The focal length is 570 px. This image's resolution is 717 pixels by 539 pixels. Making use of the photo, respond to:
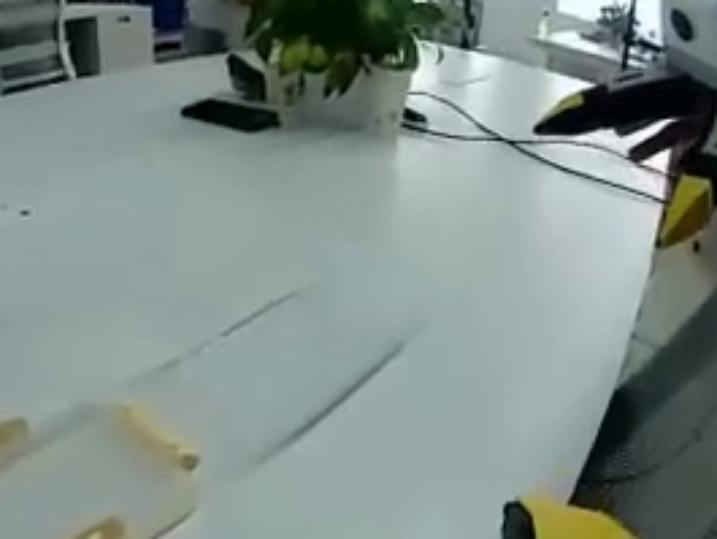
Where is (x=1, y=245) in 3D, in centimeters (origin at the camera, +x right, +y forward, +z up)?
(-35.6, 49.4, 2.3)

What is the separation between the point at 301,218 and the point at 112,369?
306 millimetres

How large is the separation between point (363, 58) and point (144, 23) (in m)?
2.984

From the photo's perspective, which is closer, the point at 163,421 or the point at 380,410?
the point at 163,421

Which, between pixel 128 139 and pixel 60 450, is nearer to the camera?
pixel 60 450

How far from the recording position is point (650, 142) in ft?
1.363

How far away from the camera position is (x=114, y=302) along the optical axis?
44.4 cm

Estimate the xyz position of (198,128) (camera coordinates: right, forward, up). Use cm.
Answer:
(-25.2, 87.8, 22.8)

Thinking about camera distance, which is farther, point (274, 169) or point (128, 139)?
point (128, 139)

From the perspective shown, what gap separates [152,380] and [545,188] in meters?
0.649

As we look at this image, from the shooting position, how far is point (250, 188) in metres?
0.685

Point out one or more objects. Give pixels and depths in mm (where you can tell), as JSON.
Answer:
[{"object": "clear plastic container", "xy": [31, 524]}, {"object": "white tabletop", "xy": [133, 247], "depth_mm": 528}]

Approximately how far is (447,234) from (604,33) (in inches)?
152.76

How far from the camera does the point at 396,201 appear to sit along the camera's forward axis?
70.8 centimetres

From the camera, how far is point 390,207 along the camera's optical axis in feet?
2.256

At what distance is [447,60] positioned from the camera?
1.761 meters

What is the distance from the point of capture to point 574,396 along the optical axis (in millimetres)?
429

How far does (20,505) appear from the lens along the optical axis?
0.261 meters
